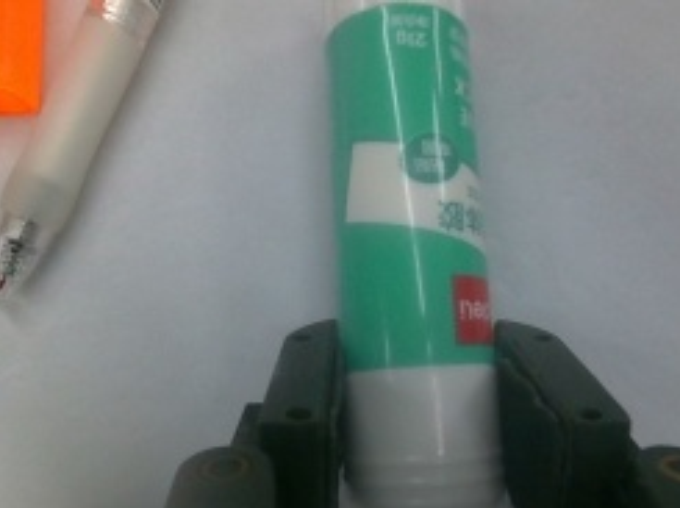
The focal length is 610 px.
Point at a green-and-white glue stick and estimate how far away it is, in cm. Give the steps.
Location: (414, 312)
Endpoints: (343, 274), (485, 268)
Size in pixels = √((485 − 343)² + (274 − 268)²) = 142 px
Real size ≈ 1.9 cm
Depth = focal length × real size / size in pixels = 610 × 1.9 / 142 = 8.2 cm
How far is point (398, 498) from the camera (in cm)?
7.5
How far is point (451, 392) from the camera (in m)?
0.08
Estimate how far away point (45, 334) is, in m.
0.11
